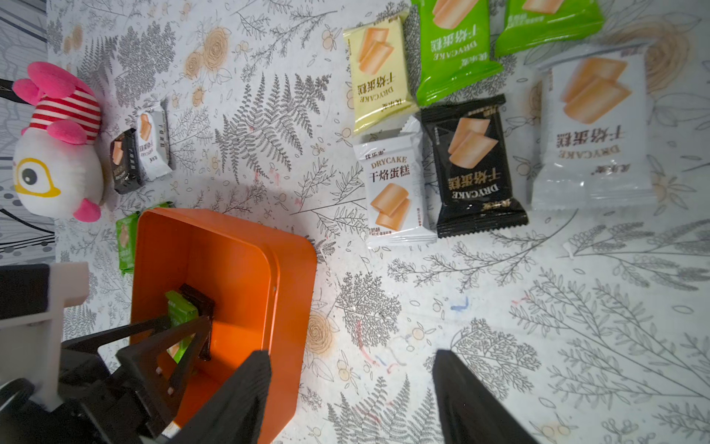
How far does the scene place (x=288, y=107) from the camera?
24.6cm

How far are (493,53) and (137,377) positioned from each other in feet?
1.135

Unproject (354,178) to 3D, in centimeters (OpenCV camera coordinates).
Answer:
(0.3, -3.5, 21.8)

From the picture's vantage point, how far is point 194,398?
26.5 centimetres

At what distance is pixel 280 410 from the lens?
8.75 inches

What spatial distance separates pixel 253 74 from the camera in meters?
0.263

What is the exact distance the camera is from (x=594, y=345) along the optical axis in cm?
15.3

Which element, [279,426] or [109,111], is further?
[109,111]

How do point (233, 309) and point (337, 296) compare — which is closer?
point (337, 296)

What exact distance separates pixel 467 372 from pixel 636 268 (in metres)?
0.146

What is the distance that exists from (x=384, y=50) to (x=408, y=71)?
0.95 inches

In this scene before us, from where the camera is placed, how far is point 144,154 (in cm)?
32.5

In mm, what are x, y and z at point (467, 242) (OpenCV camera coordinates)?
(84, 14, 181)

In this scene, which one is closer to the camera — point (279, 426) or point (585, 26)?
point (585, 26)

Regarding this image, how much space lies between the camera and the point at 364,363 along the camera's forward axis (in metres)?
0.218

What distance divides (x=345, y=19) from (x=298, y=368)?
11.91 inches

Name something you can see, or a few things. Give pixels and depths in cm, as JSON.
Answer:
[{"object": "pink plush toy", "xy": [57, 161], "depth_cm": 33.8}]

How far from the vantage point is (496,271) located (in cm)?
17.4
